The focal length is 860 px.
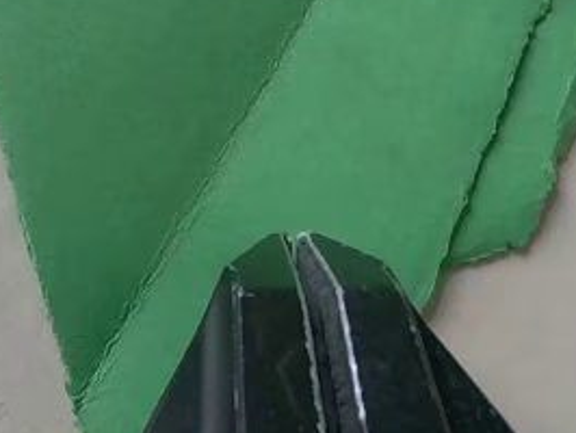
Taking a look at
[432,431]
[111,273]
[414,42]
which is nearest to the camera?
[432,431]

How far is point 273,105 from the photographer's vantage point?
0.383 ft

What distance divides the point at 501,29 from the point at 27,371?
0.271ft

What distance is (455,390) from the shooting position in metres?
0.070

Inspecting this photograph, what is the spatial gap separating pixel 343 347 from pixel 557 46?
7.7cm

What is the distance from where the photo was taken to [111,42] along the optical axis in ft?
0.379

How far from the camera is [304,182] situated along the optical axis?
0.368 ft

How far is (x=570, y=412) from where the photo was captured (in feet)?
0.348

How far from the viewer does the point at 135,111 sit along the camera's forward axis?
112 mm

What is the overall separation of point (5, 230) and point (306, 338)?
0.165 ft

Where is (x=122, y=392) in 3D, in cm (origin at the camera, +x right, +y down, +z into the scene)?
(-1.9, 2.0, 9.8)

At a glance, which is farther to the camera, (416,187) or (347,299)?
(416,187)

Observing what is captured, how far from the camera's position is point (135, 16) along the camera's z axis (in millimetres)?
118

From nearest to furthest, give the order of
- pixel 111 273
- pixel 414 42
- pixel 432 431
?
pixel 432 431, pixel 111 273, pixel 414 42

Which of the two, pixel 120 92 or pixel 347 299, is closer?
pixel 347 299

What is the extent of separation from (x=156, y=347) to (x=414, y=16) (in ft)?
0.202

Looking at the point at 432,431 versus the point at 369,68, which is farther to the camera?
the point at 369,68

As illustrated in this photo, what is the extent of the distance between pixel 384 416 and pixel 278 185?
51 millimetres

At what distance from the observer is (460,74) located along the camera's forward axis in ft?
0.403

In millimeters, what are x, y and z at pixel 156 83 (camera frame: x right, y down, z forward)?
(-18, -18, 114)

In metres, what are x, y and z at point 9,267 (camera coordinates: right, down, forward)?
(-0.034, 0.006, 0.104)

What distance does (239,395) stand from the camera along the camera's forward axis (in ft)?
0.216
